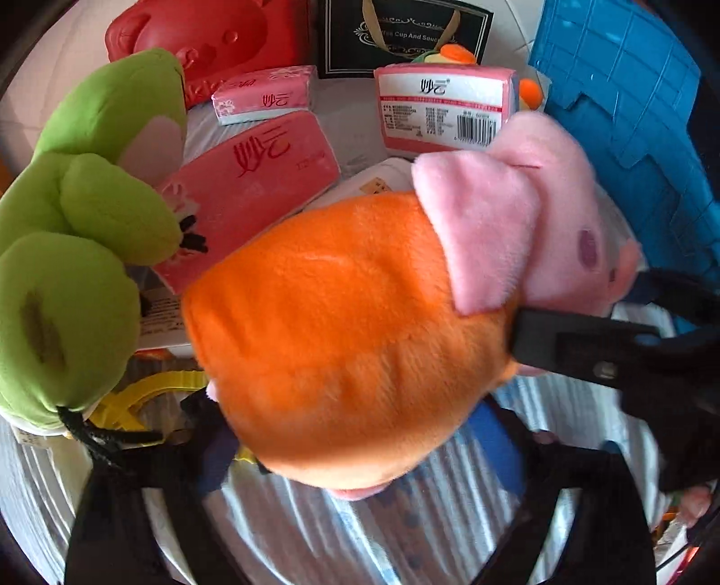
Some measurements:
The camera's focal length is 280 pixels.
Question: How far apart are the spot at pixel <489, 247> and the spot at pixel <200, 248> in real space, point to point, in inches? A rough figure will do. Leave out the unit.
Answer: 4

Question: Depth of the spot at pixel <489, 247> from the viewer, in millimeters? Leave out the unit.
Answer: 67

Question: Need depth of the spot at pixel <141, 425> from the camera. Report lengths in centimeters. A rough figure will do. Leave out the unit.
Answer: 12

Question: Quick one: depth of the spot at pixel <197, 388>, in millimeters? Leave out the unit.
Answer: 125

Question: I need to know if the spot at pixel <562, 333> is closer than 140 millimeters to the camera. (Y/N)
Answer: Y

